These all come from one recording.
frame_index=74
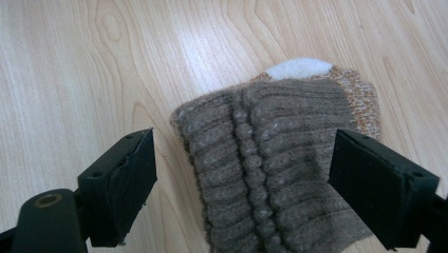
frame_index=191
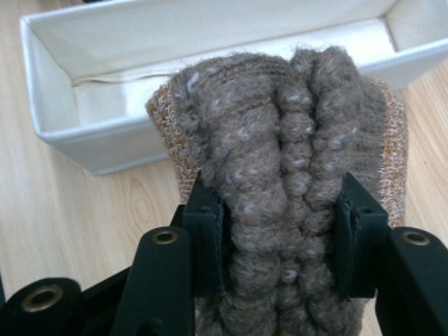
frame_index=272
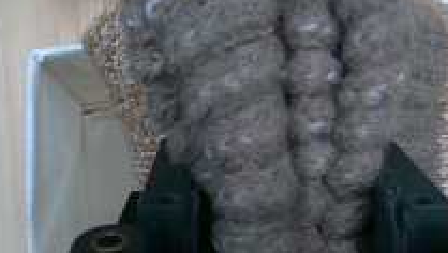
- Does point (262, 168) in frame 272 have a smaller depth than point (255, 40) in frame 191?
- yes
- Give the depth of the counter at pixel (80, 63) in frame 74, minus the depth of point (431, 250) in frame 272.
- 4 inches
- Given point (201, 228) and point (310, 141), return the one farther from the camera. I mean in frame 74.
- point (201, 228)
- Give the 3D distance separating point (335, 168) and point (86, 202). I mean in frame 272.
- 9 inches
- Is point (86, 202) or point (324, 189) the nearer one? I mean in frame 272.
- point (324, 189)
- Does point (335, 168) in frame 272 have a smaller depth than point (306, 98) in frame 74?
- yes
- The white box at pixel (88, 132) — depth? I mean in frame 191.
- 9 inches
